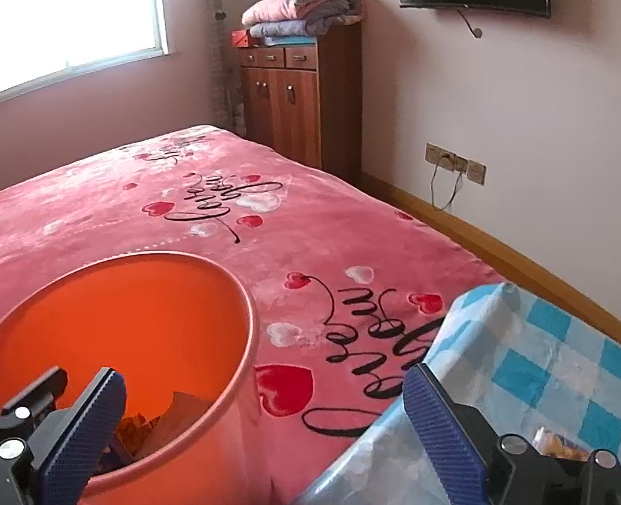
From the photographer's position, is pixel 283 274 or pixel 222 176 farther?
pixel 222 176

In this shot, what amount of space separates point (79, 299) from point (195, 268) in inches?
4.32

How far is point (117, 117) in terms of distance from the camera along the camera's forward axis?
7.066 ft

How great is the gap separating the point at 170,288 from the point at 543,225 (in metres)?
1.477

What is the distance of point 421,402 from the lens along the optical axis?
10.2 cm

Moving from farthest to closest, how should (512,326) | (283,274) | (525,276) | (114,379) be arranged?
1. (525,276)
2. (283,274)
3. (512,326)
4. (114,379)

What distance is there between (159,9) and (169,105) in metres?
0.737

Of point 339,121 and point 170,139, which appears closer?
point 170,139

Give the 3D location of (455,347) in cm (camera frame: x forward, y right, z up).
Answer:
(33.3, 14.4, -9.0)

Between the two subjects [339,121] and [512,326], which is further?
[339,121]

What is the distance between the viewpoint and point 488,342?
33.9 centimetres

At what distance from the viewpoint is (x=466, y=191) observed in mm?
1573

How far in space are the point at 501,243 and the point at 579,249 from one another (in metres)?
0.388

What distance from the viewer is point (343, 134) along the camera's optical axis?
1.963 m

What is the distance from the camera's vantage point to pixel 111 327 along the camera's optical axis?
284mm

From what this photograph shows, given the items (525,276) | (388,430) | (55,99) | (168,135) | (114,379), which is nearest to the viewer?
(114,379)

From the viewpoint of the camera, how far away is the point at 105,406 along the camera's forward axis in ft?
0.288

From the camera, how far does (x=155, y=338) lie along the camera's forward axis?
0.301 m

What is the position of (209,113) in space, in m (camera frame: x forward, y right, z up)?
(2.532, -0.727, 1.043)

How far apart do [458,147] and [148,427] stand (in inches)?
63.45

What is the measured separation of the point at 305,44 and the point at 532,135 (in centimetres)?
116.4

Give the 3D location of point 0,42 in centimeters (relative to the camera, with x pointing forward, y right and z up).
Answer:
(146.6, -197.0, 145.3)

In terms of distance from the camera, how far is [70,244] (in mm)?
732
